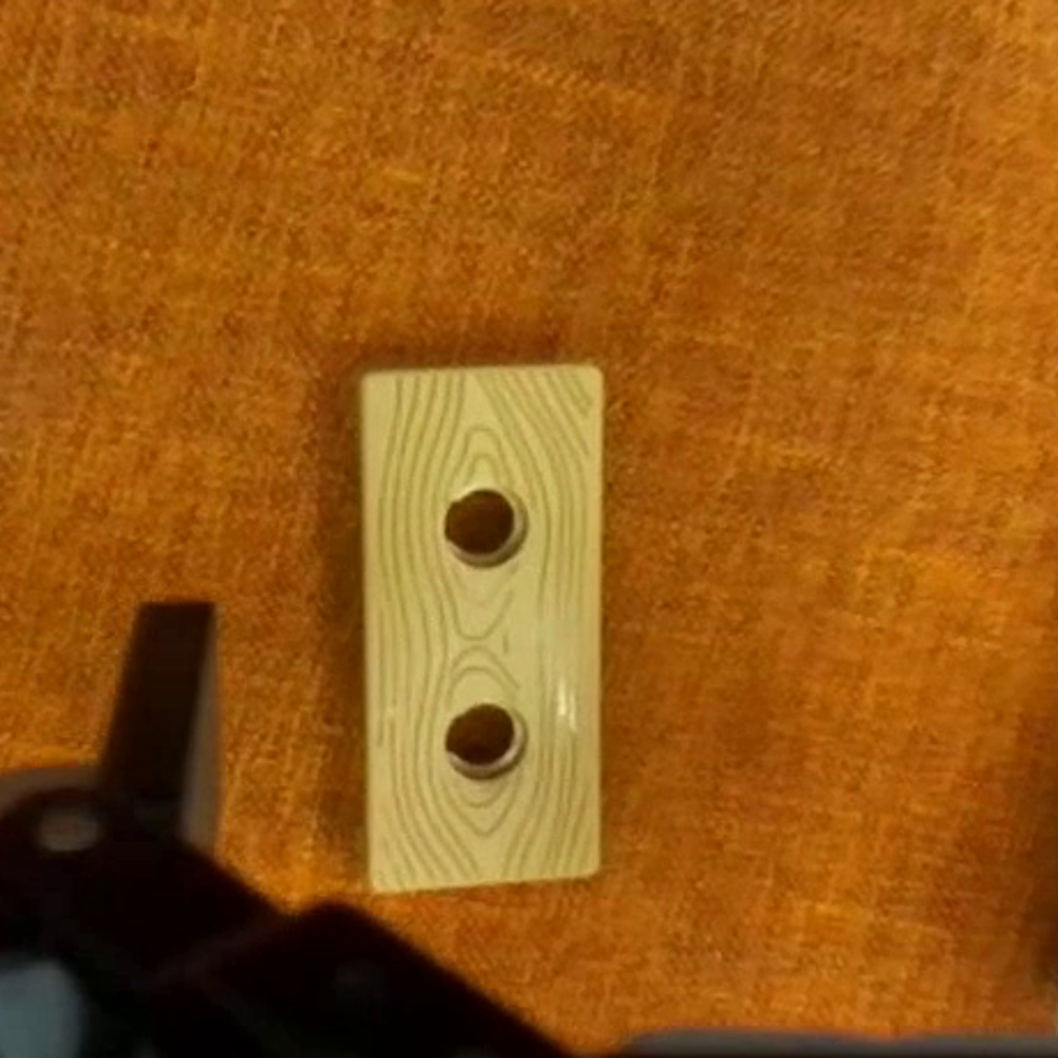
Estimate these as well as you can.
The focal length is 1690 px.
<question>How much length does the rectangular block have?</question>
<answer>approx. 0.089 meters</answer>
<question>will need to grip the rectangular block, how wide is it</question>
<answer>approx. 0.040 meters</answer>
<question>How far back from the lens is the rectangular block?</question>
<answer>approx. 0.277 meters</answer>
